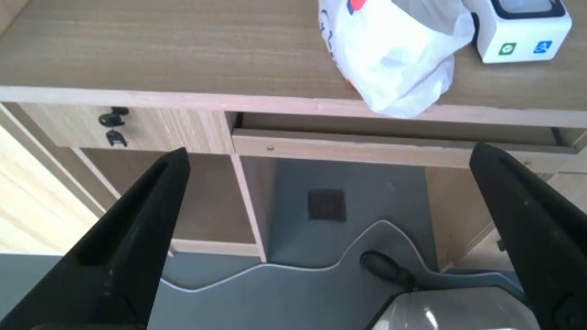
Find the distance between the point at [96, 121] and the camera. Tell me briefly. Relative to the camera, the point at [96, 121] sits at a depth of 54 centimetres.
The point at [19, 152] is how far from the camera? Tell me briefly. The depth of the point at [19, 152] is 60 centimetres.
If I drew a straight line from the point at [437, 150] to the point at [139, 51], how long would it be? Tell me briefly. The Euclidean distance from the point at [437, 150] to the point at [139, 51] measures 45 centimetres.
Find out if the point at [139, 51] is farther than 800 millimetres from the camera no
